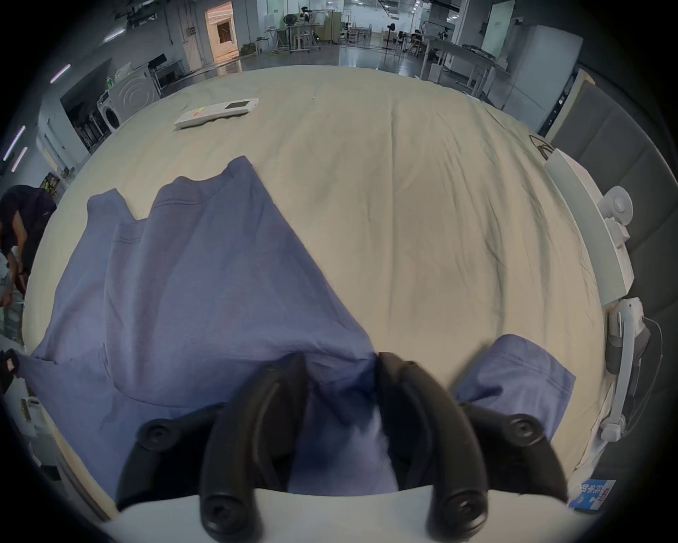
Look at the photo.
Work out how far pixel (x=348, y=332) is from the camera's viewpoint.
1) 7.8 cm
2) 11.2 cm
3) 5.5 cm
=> 2)
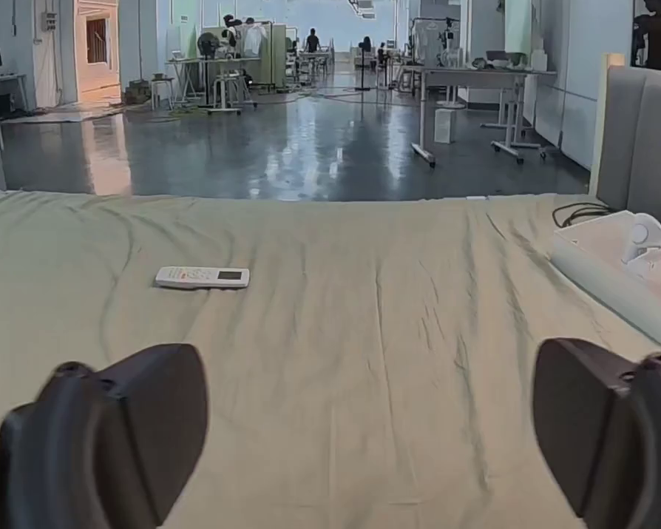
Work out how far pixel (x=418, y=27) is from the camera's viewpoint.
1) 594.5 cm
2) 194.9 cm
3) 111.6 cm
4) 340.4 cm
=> 1)
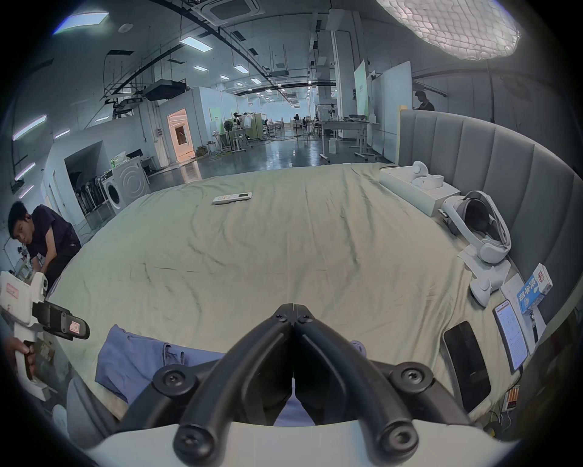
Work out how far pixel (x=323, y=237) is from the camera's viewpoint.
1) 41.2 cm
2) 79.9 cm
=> 1)
